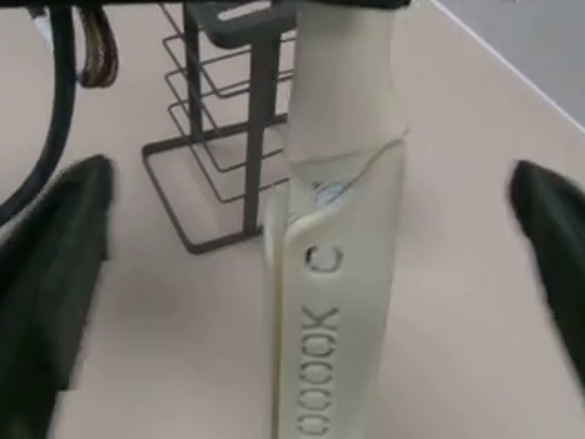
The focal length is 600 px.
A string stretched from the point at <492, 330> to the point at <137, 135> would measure 14 inches.
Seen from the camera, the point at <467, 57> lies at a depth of 29 inches.
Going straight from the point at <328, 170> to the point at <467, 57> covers 28 inches.
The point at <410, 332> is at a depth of 19 inches.
